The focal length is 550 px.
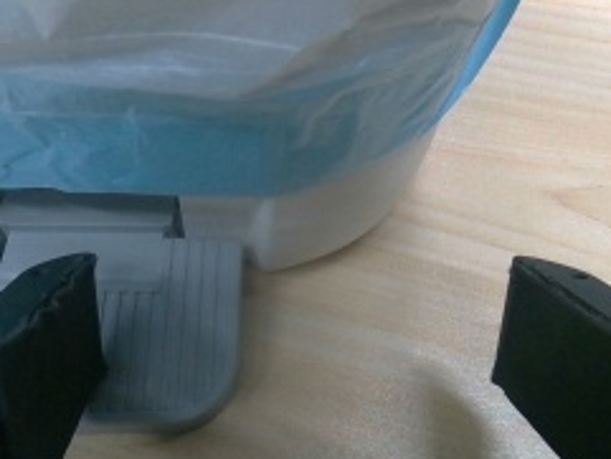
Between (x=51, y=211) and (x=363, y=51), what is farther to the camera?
(x=51, y=211)

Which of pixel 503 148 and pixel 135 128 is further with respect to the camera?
pixel 503 148

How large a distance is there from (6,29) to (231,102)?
2.7cm

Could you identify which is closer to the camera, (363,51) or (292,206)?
(363,51)

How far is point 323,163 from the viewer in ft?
0.296

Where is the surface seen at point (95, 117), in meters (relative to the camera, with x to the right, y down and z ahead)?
(-0.029, -0.015, 0.073)

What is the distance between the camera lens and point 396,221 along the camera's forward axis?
5.52 inches

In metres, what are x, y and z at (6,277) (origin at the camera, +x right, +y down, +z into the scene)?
(-0.052, 0.008, 0.091)

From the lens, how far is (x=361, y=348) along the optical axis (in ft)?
0.390

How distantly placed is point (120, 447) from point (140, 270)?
34 millimetres

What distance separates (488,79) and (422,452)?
117 millimetres

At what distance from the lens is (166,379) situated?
0.087 m

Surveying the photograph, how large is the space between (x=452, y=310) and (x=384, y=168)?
39mm

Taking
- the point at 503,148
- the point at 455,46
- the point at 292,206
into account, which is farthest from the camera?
the point at 503,148

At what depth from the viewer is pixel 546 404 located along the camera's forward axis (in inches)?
3.32

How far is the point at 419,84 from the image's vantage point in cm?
8.3

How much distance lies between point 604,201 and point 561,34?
0.073 m

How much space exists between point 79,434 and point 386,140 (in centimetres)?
7.6

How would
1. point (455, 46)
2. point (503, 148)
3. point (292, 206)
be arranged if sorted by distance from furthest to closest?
point (503, 148) → point (292, 206) → point (455, 46)

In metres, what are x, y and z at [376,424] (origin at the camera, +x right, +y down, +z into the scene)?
(0.014, 0.039, 0.110)

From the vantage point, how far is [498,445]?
0.360ft

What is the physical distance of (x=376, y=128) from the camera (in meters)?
0.088

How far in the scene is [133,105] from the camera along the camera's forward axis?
7.1cm
